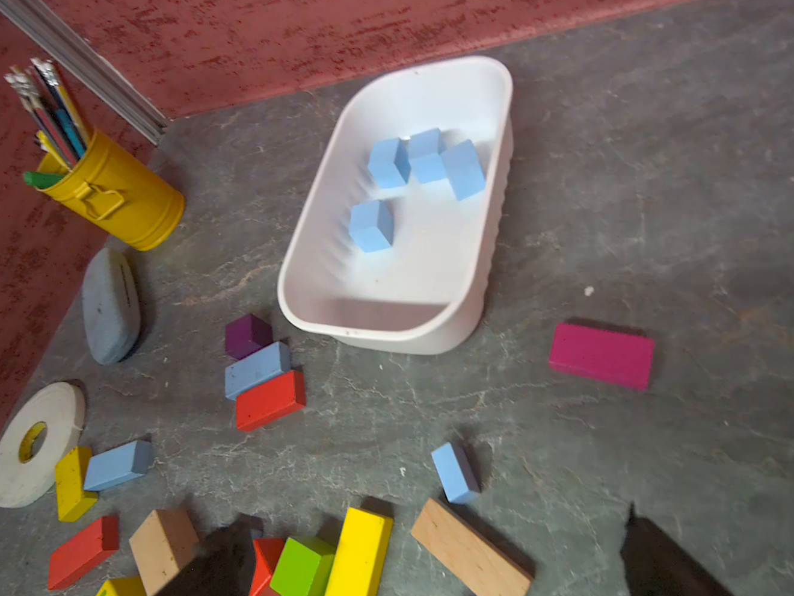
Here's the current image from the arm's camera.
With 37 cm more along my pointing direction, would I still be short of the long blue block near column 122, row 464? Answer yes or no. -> no
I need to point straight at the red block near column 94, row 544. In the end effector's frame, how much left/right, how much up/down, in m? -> left by 0.296 m; down by 0.232 m
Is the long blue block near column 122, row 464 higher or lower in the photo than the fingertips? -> higher
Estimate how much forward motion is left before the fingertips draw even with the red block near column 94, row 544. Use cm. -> about 16.7 cm
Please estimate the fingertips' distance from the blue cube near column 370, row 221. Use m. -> about 0.299 m
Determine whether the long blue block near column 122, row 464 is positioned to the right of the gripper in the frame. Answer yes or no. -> no
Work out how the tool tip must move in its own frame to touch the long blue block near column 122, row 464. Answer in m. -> left by 0.290 m; down by 0.192 m; forward by 0.214 m
